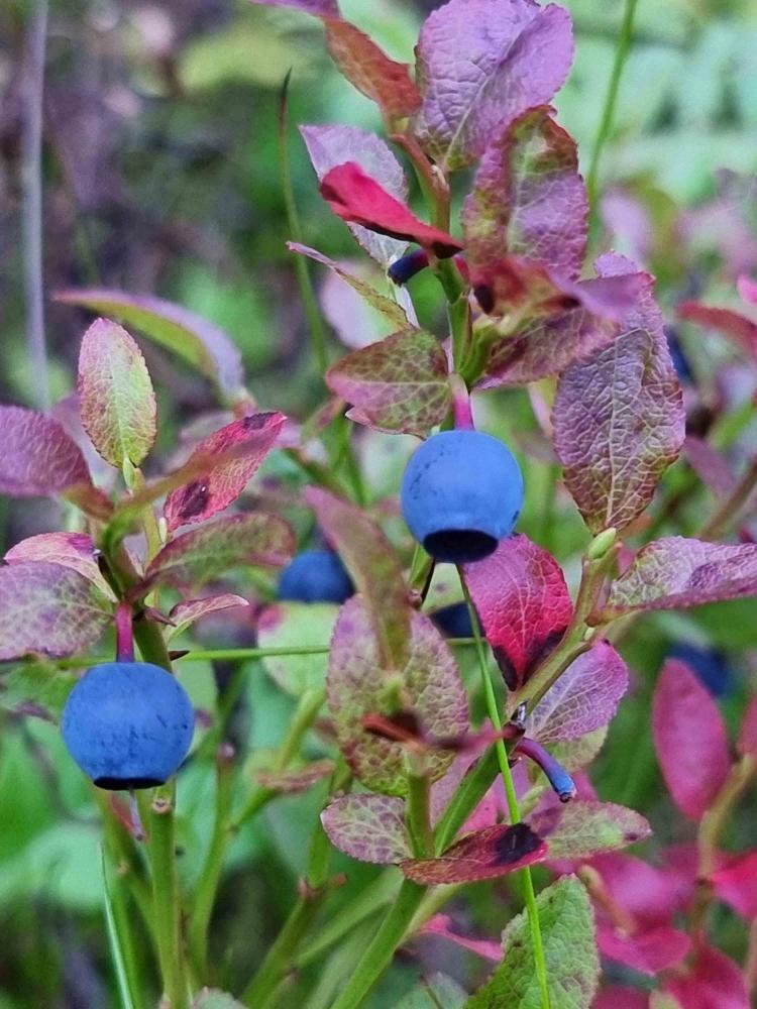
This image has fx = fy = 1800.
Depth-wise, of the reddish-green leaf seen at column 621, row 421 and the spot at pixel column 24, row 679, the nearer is the reddish-green leaf seen at column 621, row 421.
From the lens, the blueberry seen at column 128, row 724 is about 105 mm away.
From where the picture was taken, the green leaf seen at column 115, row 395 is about 118 mm away.
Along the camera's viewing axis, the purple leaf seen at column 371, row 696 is 106 mm out.
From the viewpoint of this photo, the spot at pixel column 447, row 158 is 113 mm away.
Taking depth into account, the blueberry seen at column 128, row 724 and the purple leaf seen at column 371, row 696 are 14 mm apart.
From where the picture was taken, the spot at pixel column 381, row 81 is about 110 mm away.
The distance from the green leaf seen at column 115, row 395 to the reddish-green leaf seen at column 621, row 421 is 33 mm.
